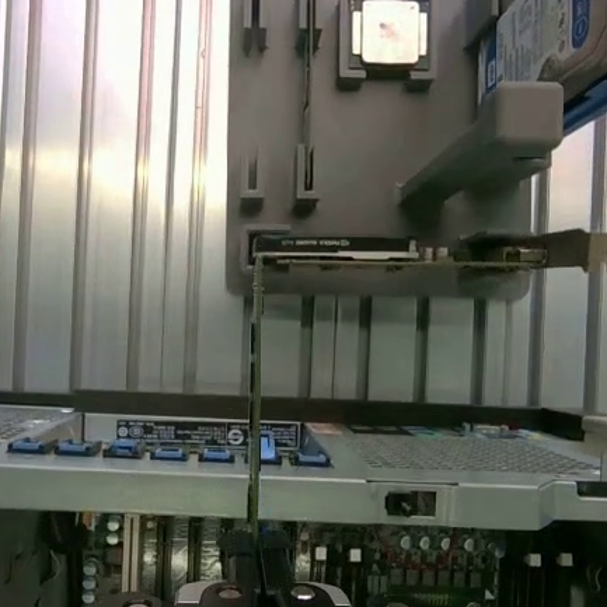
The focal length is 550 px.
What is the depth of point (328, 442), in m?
0.294
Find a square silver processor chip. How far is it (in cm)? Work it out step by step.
Location: (390, 21)
Edges: (360, 32), (419, 32)
Size in the image = 419 − 360 = 59 px
True size ≈ 3.9 cm
Depth = focal length × true size / size in the image = 550 × 3.9 / 59 = 36.4 cm
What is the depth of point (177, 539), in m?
0.361
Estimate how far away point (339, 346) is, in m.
0.383
